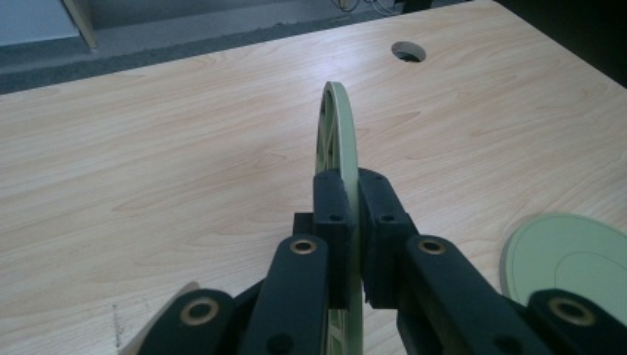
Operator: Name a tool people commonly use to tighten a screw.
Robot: A screwdriver
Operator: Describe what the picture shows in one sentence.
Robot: A black two-fingered gripper holds a thin green round object upright over a light wood-grain table, with another round green item lying to the right.
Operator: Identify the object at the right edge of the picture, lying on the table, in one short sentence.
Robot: It is a round, pale-green disc that looks like a plate or lid.
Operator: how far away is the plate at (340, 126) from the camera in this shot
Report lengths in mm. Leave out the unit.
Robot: 123
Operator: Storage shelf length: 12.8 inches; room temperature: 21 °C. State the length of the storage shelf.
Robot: 12.8 inches
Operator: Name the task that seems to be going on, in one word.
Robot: Grasping
